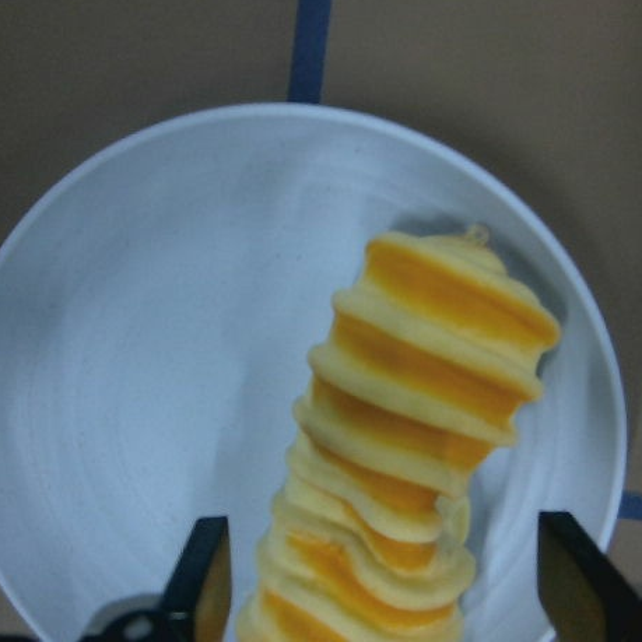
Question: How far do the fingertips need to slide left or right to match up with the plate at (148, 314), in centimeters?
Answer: Close to 7.9 centimeters to the left.

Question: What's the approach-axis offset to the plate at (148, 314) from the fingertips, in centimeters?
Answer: Around 8.2 centimeters to go.

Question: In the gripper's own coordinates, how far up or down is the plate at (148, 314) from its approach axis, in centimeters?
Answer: Go 4.6 centimeters up.

